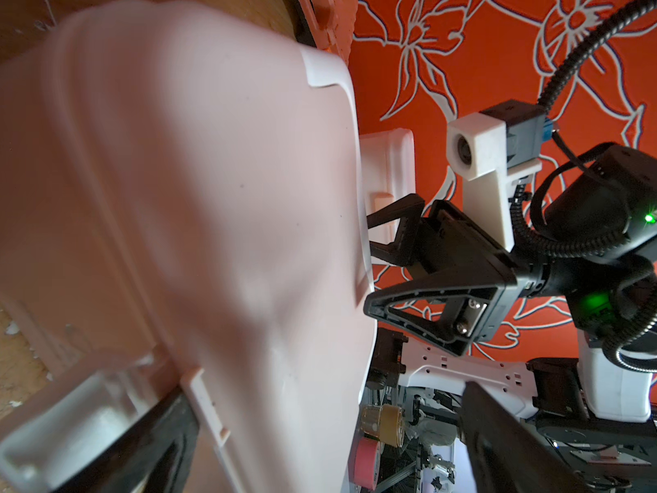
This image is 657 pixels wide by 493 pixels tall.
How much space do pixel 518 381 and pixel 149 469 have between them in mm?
478

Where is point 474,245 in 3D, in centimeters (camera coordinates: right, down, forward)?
(10.9, -0.1, 20.4)

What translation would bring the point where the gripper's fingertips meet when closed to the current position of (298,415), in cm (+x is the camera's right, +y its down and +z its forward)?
(-1.4, 2.0, 2.3)

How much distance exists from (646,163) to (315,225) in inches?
9.09

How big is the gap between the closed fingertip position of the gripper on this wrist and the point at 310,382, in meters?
0.04

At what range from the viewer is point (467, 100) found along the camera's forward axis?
0.60 metres

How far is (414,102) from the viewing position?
642mm

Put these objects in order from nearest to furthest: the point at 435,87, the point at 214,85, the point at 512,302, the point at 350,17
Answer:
the point at 214,85, the point at 512,302, the point at 350,17, the point at 435,87

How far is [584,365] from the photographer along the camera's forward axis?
0.964 feet

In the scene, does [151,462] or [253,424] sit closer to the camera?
[151,462]

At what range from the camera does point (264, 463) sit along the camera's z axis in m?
0.11

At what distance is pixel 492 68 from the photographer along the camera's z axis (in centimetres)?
56.8

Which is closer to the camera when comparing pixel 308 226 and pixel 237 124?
pixel 237 124

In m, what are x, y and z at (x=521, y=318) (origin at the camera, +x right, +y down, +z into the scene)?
(0.478, 0.166, 0.680)

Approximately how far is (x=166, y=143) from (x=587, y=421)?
0.51m

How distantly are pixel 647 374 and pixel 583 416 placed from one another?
0.401ft

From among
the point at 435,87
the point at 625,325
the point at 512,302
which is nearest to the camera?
the point at 512,302

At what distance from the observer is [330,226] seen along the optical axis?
140mm

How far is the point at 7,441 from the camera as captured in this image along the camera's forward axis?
0.226 feet

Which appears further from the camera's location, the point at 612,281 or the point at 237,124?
the point at 612,281

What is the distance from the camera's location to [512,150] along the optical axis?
6.65 inches

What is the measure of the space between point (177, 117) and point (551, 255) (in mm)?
245

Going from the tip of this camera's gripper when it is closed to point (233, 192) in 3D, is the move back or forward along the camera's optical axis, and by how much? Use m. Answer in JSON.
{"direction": "back", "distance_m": 0.019}

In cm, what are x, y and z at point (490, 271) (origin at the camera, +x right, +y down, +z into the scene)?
(11.2, 1.6, 18.9)

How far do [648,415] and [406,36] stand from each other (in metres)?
0.71

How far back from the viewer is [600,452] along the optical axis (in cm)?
36.5

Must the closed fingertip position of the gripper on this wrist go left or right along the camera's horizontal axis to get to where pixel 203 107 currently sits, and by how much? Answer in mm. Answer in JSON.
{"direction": "left", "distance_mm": 32}
